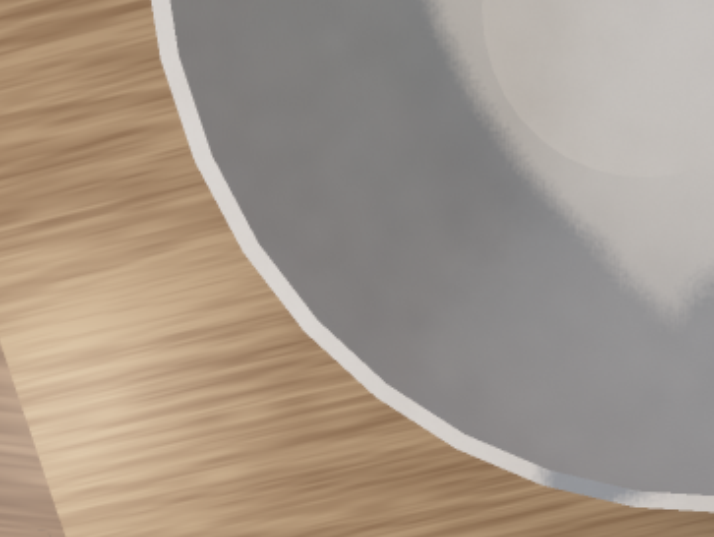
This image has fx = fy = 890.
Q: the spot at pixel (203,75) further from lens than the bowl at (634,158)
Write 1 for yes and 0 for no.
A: 0
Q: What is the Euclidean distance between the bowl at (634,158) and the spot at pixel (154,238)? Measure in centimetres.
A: 11.7
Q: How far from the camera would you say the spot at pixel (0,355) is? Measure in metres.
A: 0.229
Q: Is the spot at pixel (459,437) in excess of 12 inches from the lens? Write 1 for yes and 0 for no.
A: 0
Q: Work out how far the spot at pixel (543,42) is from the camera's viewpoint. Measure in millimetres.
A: 205
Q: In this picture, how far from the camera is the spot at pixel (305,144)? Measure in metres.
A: 0.181
